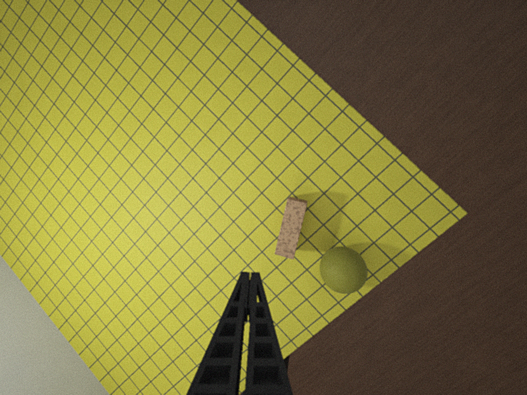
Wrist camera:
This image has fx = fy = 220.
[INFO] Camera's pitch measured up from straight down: 12 degrees
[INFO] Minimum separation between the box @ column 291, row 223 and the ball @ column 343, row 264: 4 centimeters
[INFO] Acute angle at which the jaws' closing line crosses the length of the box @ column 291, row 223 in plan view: 78 degrees
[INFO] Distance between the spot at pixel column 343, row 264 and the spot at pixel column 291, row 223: 9 centimeters
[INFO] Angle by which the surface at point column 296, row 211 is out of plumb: 90 degrees
